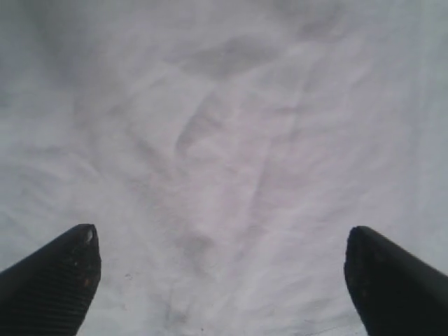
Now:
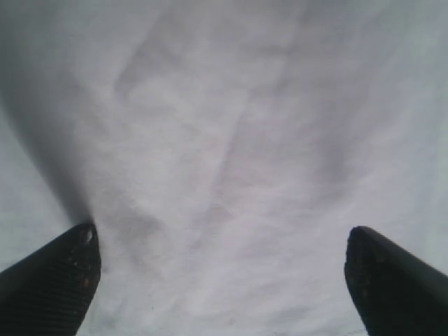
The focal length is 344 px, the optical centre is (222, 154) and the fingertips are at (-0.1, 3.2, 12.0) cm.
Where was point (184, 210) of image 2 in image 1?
[229, 230]
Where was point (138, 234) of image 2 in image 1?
[198, 250]
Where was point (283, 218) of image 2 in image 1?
[305, 230]
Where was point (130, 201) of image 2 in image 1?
[191, 227]
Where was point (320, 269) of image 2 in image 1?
[336, 268]
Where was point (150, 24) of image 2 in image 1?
[199, 100]
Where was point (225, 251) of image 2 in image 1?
[262, 258]
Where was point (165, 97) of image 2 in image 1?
[212, 150]
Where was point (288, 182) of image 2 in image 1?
[306, 203]
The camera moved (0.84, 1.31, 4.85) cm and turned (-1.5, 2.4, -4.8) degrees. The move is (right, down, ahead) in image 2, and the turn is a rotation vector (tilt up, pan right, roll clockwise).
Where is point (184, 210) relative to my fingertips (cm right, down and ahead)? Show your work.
In image 1: (229, 230)
Lens distortion: small
Corrected for the turn = (229, 230) rotated by (1.5, -2.4, 4.8) degrees = (209, 220)
Disparity in x = 209 - 184 = 25 px
Pixels from centre = 209 - 222 = -13 px
Depth = (focal length * move right - pixels from centre * move ahead) / disparity = (344 * 0.84 - (-13) * 4.85) / 25 = (288.96 - (-63.05)) / 25 = 352.01 / 25 = 14.1 cm
Right of the camera = (x - centre x) * depth / focal length = (184 - 222) * 14.1 / 344 = -1.6 cm
Down from the camera = (y - centre y) * depth / focal length = (210 - 154) * 14.1 / 344 = 2.3 cm
From the fingertips = (right, down, depth) - fingertips = (-1.6, 2.3, 14.1) - (-0.1, 3.2, 12.0) = (-1.5, -0.9, 2.1) cm
Is that point where the fingertips would close? no
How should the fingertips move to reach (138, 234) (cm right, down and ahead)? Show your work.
In image 1: (198, 250)
Lens distortion: small
Corrected for the turn = (198, 250) rotated by (1.5, -2.4, 4.8) degrees = (176, 238)
Disparity in x = 176 - 138 = 38 px
Pixels from centre = 176 - 222 = -46 px
Depth = (focal length * move right - pixels from centre * move ahead) / disparity = (344 * 0.84 - (-46) * 4.85) / 38 = (288.96 - (-223.1)) / 38 = 512.06 / 38 = 13.5 cm
Right of the camera = (x - centre x) * depth / focal length = (138 - 222) * 13.5 / 344 = -3.3 cm
Down from the camera = (y - centre y) * depth / focal length = (234 - 154) * 13.5 / 344 = 3.1 cm
From the fingertips = (right, down, depth) - fingertips = (-3.3, 3.1, 13.5) - (-0.1, 3.2, 12.0) = (-3.2, -0.1, 1.5) cm
Is that point where the fingertips would close? maybe
